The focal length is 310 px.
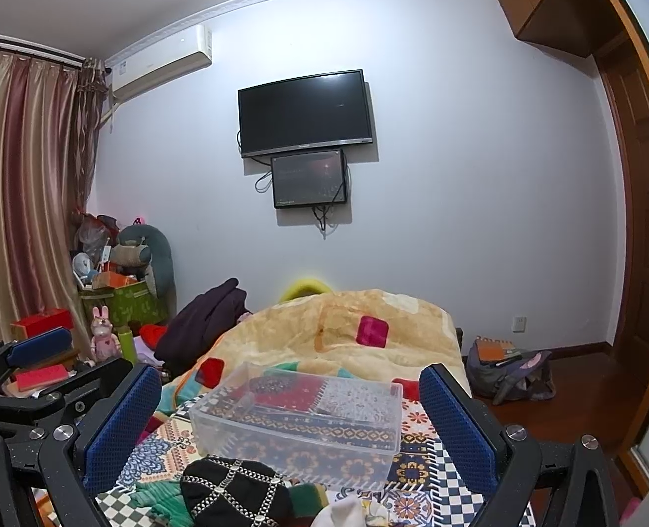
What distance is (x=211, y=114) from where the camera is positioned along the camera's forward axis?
1689 millimetres

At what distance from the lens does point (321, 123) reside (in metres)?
1.521

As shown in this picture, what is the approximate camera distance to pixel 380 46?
146.6cm

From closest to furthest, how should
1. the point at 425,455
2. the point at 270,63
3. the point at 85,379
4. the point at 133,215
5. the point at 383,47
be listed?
the point at 85,379
the point at 425,455
the point at 383,47
the point at 270,63
the point at 133,215

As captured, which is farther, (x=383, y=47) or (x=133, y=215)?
(x=133, y=215)

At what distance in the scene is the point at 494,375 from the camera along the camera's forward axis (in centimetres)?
123.9

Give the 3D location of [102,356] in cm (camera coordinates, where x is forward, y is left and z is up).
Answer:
(98.4, 91.0, -37.7)

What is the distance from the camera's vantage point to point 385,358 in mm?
749

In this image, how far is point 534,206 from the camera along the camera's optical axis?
1.457 meters

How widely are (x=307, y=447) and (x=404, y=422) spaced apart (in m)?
0.275

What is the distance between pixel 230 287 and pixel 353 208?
807 mm

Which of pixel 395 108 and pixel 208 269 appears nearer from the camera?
pixel 395 108

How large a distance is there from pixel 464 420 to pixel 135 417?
10.8cm

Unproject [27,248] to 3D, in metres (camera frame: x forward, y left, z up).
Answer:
(1.206, 1.791, 0.133)

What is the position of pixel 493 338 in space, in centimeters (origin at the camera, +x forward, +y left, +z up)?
(160.8, -103.2, -42.9)

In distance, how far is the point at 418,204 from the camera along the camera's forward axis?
1.580 meters

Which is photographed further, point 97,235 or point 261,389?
point 97,235

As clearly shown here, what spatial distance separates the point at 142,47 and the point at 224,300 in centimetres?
213.0

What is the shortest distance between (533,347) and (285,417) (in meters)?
1.824

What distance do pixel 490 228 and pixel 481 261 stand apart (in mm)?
191

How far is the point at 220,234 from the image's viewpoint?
5.881 ft

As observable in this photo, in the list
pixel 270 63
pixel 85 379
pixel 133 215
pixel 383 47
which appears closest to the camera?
pixel 85 379

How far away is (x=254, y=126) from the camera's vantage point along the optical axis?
1579 millimetres
